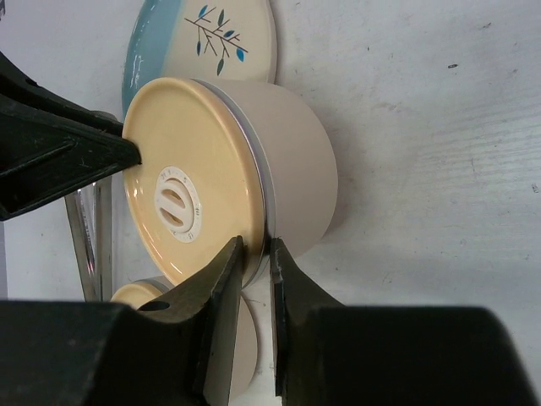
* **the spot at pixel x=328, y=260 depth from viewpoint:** 22.3cm
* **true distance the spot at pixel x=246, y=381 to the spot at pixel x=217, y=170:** 18.8cm
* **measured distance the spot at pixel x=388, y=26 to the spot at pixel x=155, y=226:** 18.1cm
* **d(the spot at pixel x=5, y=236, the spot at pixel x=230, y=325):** 86.6cm
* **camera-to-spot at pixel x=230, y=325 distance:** 10.2cm
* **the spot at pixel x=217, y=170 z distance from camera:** 15.0cm
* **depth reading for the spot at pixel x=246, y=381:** 25.8cm
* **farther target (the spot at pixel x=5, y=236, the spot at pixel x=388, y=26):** the spot at pixel x=5, y=236
